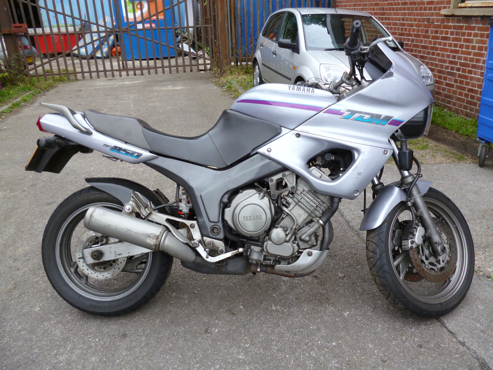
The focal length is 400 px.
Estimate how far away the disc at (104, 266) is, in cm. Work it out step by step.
Edges: (79, 238), (116, 275)
True size ≈ 23.9 cm
Size in pixels = sqrt((116 - 79)^2 + (275 - 238)^2) = 52 px
Distance from the camera = focal length * true size / size in pixels = 400 * 23.9 / 52 = 183.8 cm
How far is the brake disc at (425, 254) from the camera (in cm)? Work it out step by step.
Edges: (434, 217), (434, 282)
True size ≈ 29.4 cm
Size in pixels = 282 - 217 = 65 px
Distance from the camera = focal length * true size / size in pixels = 400 * 29.4 / 65 = 180.9 cm
